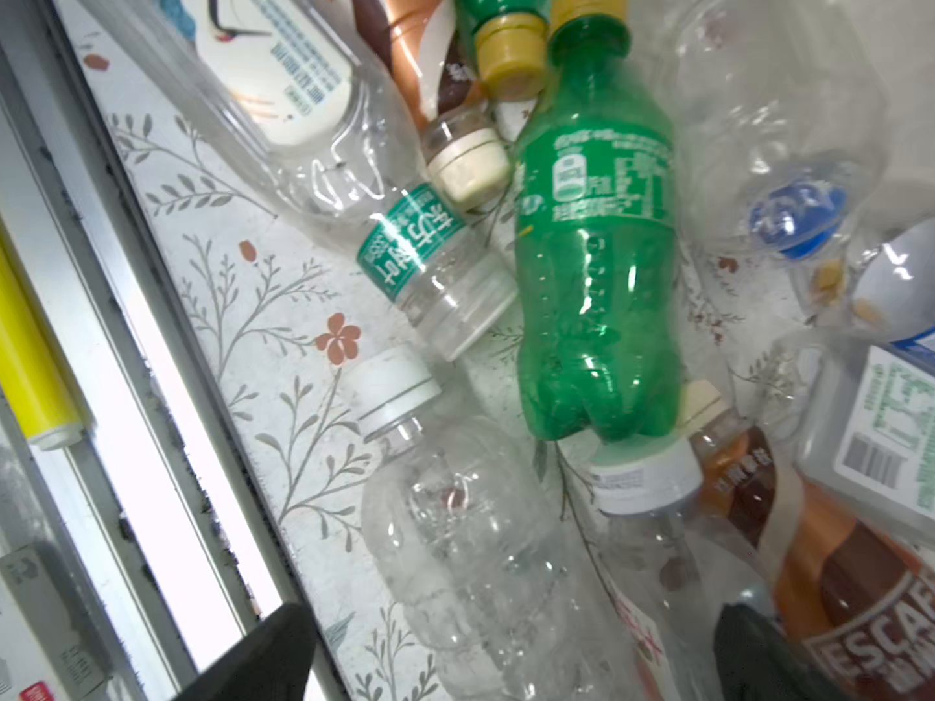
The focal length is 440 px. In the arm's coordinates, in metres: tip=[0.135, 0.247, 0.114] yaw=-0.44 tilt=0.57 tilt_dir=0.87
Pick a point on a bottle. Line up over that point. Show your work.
Bottle: pixel (598, 358)
Where the gripper would land: (489, 559)
Gap right in the image ≈ 0.036 m
Gap up in the image ≈ 0.061 m
Image right, in the arm's axes = (cos(yaw), sin(yaw)) = (cos(-0.44), sin(-0.44)) = (0.905, -0.426)
Image up, in the arm's axes = (-sin(yaw), cos(yaw)) = (0.426, 0.905)
Move = gap right * image right + gap up * image up = 0.036 * (0.905, -0.426) + 0.061 * (0.426, 0.905) = (0.059, 0.040) m
Goal = tip + move = (0.135, 0.247) + (0.059, 0.040) = (0.194, 0.287) m
Length of the move = sqrt(0.059^2 + 0.040^2) = 0.071 m
Lined up to begin with (within 0.02 m)? 0.071 >= 0.02, so no
